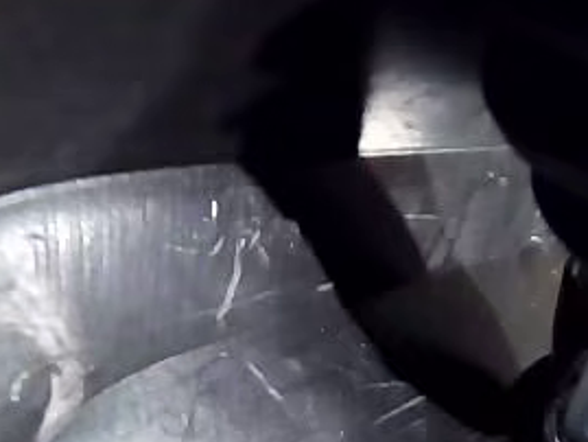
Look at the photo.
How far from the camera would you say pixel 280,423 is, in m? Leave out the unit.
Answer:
0.082
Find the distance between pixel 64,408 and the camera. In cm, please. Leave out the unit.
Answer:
8.6
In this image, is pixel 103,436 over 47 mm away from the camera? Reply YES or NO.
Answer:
YES
